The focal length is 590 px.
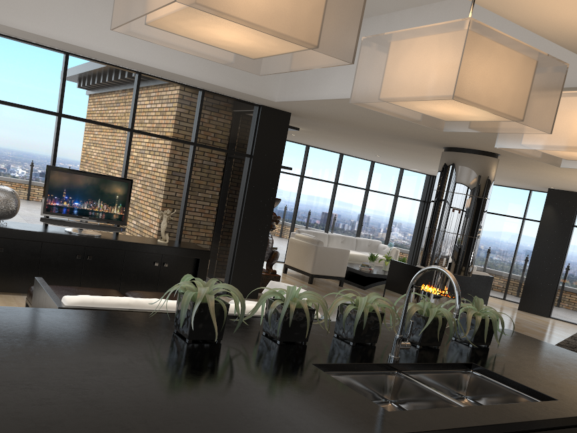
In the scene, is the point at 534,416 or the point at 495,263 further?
the point at 495,263

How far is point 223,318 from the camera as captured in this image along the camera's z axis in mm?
2138

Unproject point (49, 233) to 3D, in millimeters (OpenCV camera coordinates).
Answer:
(-2588, 182, 6376)

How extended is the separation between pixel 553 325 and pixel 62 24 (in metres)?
10.2

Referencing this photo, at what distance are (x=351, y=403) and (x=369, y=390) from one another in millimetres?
550

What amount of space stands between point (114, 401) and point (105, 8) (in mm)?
5973

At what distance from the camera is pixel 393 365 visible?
7.55ft

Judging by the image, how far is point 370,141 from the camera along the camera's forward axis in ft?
33.8

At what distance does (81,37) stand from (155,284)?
2866 millimetres

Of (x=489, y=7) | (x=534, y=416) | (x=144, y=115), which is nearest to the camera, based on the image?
(x=534, y=416)

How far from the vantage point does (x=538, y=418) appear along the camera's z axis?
1.93 metres

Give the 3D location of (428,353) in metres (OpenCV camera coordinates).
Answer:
(0.62, 0.61, 2.58)

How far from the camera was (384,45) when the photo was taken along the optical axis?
7.46 ft

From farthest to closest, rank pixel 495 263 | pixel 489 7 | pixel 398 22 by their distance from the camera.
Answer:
pixel 495 263 → pixel 398 22 → pixel 489 7

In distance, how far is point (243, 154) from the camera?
27.3ft

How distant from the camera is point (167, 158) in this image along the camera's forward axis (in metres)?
7.80

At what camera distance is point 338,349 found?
2364 millimetres

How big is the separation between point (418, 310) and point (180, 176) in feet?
18.4

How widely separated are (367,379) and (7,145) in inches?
233

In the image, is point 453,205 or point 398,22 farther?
point 453,205

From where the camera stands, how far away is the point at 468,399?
100 inches

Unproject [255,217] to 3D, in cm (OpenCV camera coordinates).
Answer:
(-47, 2, 850)

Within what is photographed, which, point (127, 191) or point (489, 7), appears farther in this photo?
point (127, 191)
